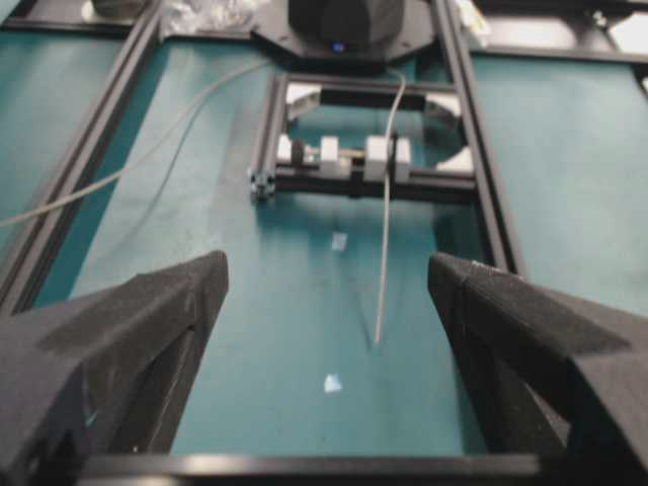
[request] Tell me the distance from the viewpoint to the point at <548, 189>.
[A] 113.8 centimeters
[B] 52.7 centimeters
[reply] B
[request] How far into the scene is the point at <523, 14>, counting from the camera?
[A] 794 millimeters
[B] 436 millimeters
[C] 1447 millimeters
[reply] A
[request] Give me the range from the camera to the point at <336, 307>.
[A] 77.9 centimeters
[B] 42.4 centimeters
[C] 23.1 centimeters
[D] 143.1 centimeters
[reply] B
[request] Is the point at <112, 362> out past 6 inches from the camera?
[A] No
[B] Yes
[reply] A
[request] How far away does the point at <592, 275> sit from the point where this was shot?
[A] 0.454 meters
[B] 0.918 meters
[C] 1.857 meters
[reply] A
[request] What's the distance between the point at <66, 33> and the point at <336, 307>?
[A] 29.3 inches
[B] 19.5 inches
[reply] B
